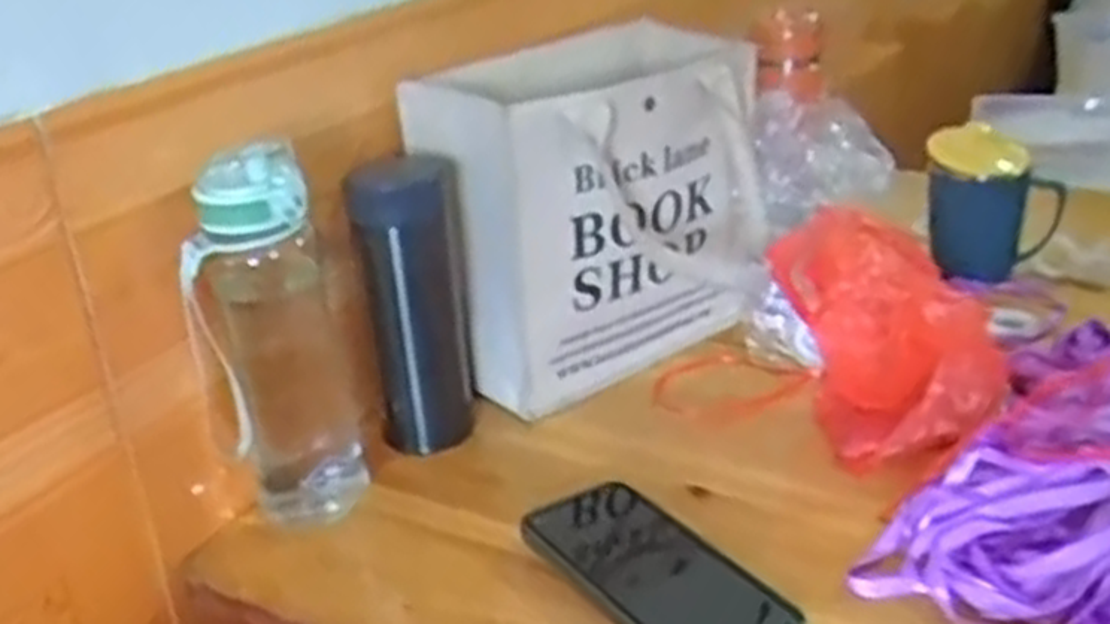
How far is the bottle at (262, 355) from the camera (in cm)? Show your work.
Edges: (222, 150), (310, 524)
True span ≈ 22.6 cm
Span in the image = sqrt((310 - 222)^2 + (524 - 150)^2) = 384 px
Focal length ≈ 1120 px
Depth = focal length * true span / span in the image = 1120 * 22.6 / 384 = 65.9 cm
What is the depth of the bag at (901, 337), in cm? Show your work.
Edges: (842, 207), (920, 451)
True span ≈ 16.0 cm
Span in the image = sqrt((920 - 842)^2 + (451 - 207)^2) = 256 px
Depth = focal length * true span / span in the image = 1120 * 16.0 / 256 = 70.0 cm
